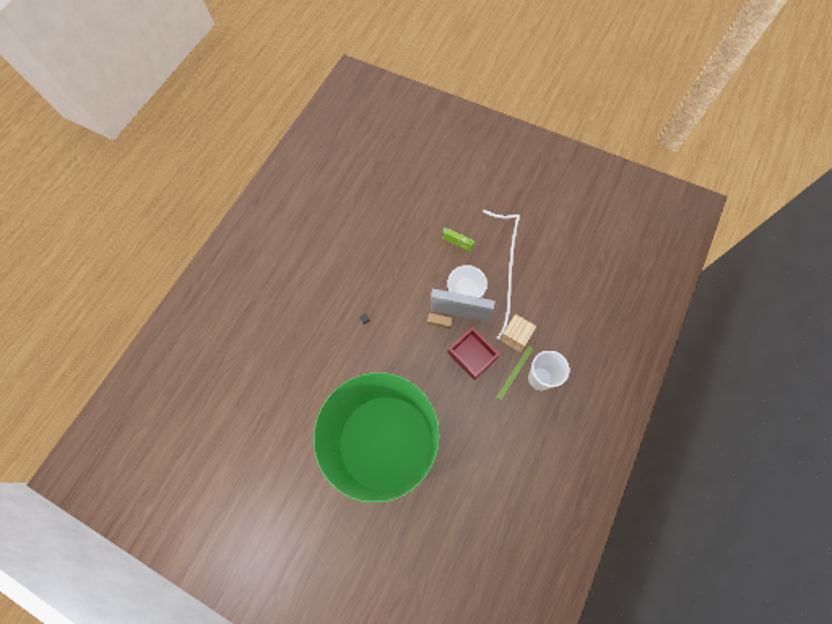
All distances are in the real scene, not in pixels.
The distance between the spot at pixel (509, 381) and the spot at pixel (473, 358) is 4 inches.
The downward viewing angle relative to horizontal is 70°.
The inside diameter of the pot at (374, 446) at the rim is 9 inches.
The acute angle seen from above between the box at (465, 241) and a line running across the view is 29°.
